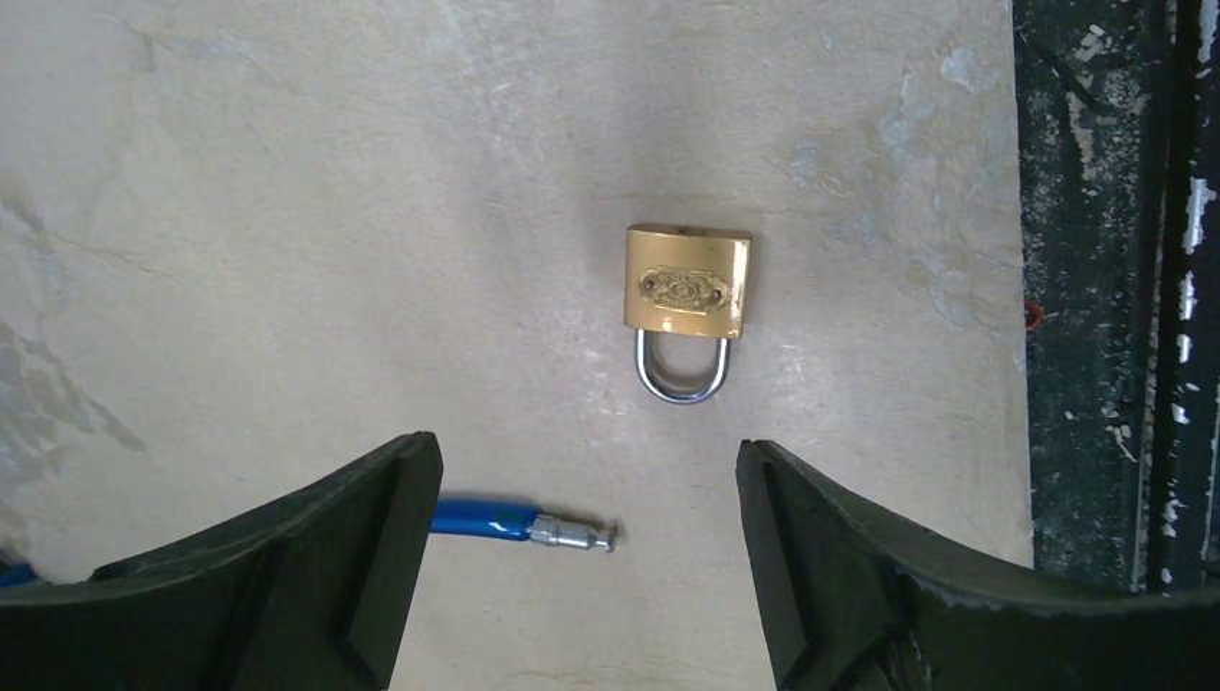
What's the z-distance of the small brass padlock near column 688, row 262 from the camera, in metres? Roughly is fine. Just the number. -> 0.18
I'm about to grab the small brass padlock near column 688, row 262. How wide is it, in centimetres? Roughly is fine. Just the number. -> 4
